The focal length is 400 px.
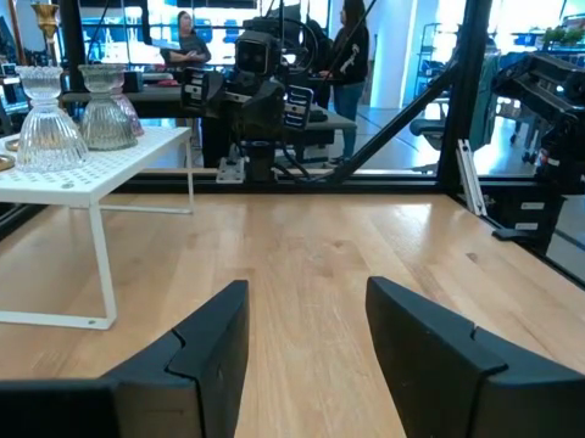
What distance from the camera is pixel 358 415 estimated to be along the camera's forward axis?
28.3cm

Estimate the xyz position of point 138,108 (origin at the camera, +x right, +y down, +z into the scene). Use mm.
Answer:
(-396, -283, 989)

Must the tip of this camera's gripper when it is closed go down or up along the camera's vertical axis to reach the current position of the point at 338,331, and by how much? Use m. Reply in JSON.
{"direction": "down", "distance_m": 0.086}

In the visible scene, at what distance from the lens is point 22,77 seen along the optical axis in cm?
33.5

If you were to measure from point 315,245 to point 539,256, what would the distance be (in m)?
0.298

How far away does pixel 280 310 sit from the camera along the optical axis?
1.301 ft

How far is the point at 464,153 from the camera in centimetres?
73.1

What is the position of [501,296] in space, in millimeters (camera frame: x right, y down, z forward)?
(228, 85, 443)

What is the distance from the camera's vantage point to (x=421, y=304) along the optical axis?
8.7 centimetres

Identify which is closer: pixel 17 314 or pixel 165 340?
pixel 165 340

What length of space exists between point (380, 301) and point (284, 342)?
0.902 ft

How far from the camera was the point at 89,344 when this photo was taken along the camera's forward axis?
334 millimetres

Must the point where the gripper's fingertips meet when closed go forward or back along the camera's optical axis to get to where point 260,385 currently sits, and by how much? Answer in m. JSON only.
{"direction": "forward", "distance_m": 0.194}

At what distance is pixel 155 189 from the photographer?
0.723m

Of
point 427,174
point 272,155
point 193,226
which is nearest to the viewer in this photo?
point 193,226

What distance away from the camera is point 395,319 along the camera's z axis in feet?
0.287

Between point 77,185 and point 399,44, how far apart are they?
16.512ft

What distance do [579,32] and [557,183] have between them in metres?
3.933

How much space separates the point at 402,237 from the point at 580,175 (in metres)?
0.467

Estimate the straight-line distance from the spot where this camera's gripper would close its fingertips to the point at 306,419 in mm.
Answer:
208

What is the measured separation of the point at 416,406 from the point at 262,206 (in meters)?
0.602

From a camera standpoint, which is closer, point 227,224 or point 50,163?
point 50,163

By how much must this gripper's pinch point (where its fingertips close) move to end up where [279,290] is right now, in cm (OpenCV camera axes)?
(-1.8, 5.8, 32.3)

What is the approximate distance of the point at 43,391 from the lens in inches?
1.33

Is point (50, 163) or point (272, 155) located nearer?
point (50, 163)

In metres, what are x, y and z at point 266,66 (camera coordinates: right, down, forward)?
(-0.036, -0.207, 0.535)

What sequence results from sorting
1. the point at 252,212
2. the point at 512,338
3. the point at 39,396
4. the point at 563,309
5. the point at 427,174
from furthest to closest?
1. the point at 427,174
2. the point at 252,212
3. the point at 563,309
4. the point at 512,338
5. the point at 39,396
